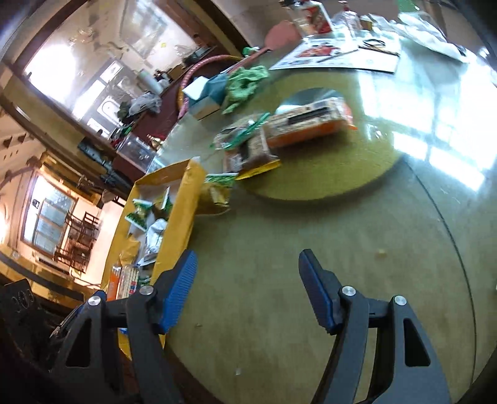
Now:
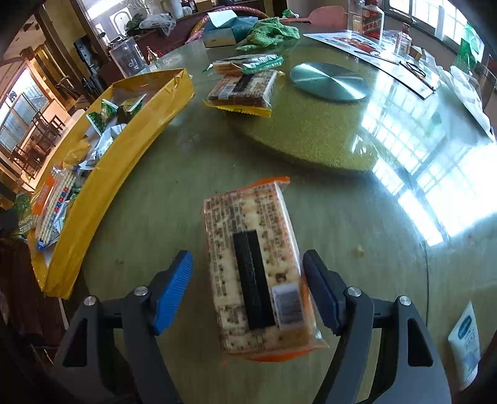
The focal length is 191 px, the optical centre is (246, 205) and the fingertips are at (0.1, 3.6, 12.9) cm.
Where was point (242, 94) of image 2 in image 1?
[249, 159]
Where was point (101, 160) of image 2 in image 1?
[158, 255]
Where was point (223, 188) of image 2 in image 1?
[262, 245]
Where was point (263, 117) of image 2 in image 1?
[274, 168]
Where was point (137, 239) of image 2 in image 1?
[208, 304]
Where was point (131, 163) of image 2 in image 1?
[183, 250]
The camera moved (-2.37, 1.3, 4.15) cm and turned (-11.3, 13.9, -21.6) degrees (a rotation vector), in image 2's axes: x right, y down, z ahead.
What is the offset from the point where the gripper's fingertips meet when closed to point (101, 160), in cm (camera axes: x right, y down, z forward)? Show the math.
Match in image 1: (158, 255)
Lens distortion: too large to triangulate
Depth ≈ 13.5 cm
Right of the camera ≈ -13.4 cm
Down from the camera ≈ -4.1 cm
Offset = (right, down, depth) - fingertips = (-13.4, -4.1, 13.5) - (0.1, 3.6, 12.9) = (-13.5, -7.7, 0.6) cm
Would the fingertips close on that exact spot? no
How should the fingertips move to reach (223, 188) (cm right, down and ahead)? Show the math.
Match in image 1: (262, 245)
Lens distortion: small
Without the rotation = (262, 245) rotated by (11.3, -13.9, 21.6) degrees = (208, 202)
Shift in x = 208 - 223 = -15 px
Pixels from centre = 208 - 246 = -38 px
Depth = (focal length · move right - pixels from centre · move ahead) / shift = (191 · (-2.37) - (-38) · 4.15) / (-15) = (-452.67 - (-157.7)) / (-15) = -294.97 / (-15) = 19.7 cm
Right of the camera = (x - centre x) · depth / focal length = (223 - 246) · 19.7 / 191 = -2.4 cm
Down from the camera = (y - centre y) · depth / focal length = (188 - 205) · 19.7 / 191 = -1.8 cm
Offset = (right, down, depth) - fingertips = (-2.4, -1.8, 19.7) - (0.1, 3.6, 12.9) = (-2.5, -5.4, 6.8) cm
Would the fingertips close on that exact spot? no
